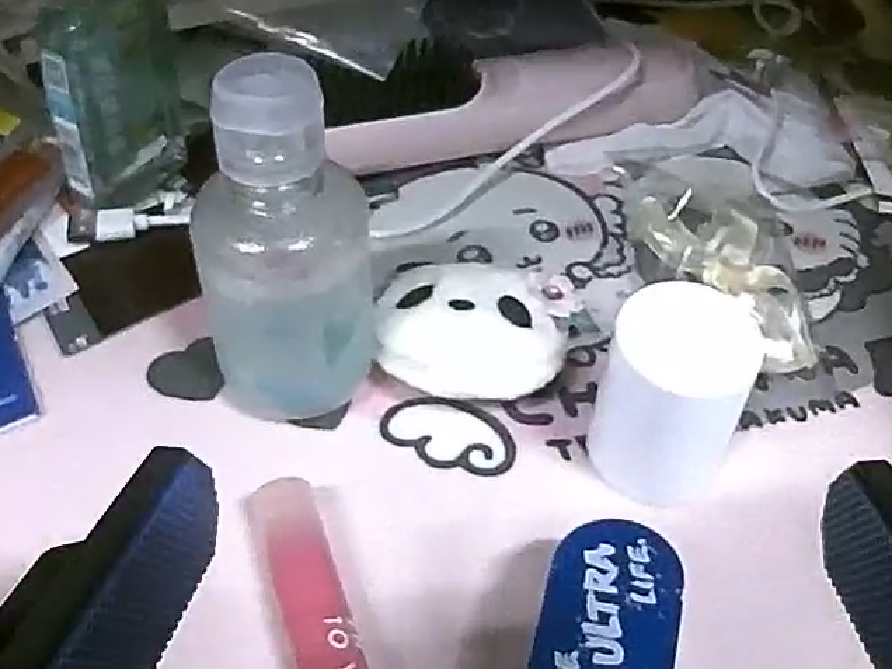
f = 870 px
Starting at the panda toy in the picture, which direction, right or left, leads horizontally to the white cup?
Right
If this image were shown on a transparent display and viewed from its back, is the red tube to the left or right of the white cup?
Right
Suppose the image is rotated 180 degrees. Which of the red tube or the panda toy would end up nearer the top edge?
The red tube
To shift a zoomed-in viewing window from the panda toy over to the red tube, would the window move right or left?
Left
